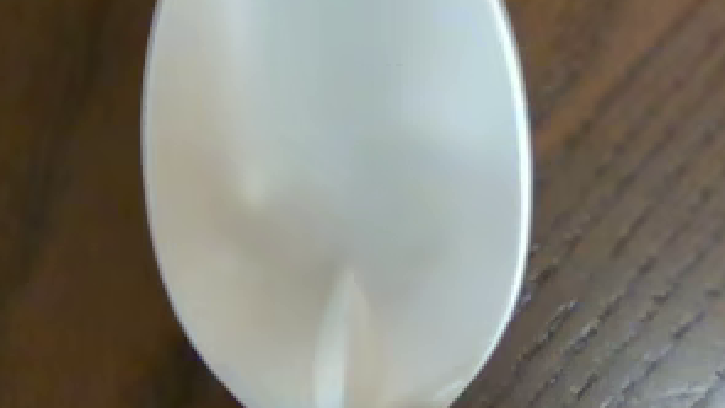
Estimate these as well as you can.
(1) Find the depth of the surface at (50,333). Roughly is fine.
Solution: About 9 centimetres from the camera.
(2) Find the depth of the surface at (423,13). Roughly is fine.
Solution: About 8 centimetres from the camera.
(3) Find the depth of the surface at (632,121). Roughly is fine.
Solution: About 9 centimetres from the camera.
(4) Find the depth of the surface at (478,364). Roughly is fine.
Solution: About 9 centimetres from the camera.
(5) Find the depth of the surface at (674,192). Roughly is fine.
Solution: About 9 centimetres from the camera.
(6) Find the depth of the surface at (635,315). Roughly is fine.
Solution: About 9 centimetres from the camera.
